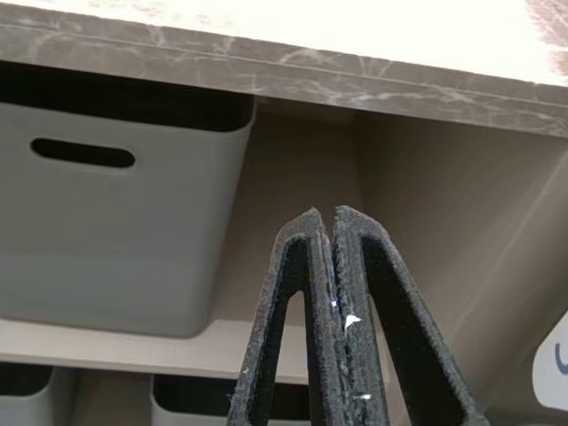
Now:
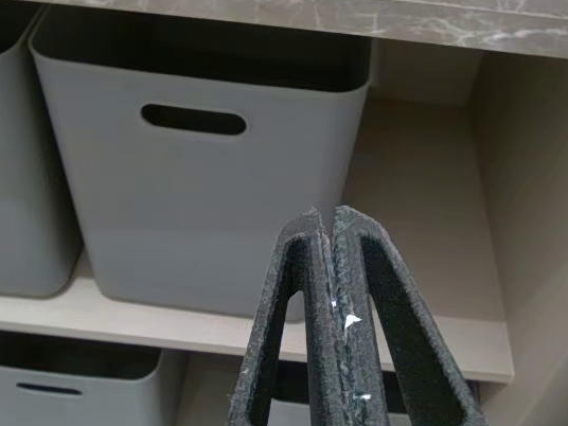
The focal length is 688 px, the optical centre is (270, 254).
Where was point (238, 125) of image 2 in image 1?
[128, 159]
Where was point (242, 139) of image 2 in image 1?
[131, 172]
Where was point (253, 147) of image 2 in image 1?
[144, 181]
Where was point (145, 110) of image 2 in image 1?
[35, 144]
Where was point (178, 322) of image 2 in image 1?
[70, 340]
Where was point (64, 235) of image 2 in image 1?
out of view
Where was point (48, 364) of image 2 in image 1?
out of view
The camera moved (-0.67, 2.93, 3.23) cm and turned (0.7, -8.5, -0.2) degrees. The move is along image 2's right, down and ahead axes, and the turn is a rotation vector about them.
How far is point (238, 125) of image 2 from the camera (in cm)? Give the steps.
Match in image 1: (128, 159)
Lens distortion: small
Corrected for the turn = (128, 159) rotated by (-0.7, 8.5, 0.2) degrees = (232, 169)
Parallax in y = 169 - 125 = 44 px
Pixels from centre = 169 - 254 = -85 px
Depth = (focal length * move down - pixels from centre * move ahead) / parallax = (688 * 2.93 - (-85) * 3.23) / 44 = (2015.84 - (-274.55)) / 44 = 2290.39 / 44 = 52.1 cm
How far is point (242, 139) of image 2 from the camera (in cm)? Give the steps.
Match in image 1: (131, 172)
Lens distortion: small
Corrected for the turn = (131, 172) rotated by (-0.7, 8.5, 0.2) degrees = (235, 182)
Parallax in y = 182 - 139 = 43 px
Pixels from centre = 182 - 254 = -72 px
Depth = (focal length * move down - pixels from centre * move ahead) / parallax = (688 * 2.93 - (-72) * 3.23) / 43 = (2015.84 - (-232.56)) / 43 = 2248.4 / 43 = 52.3 cm
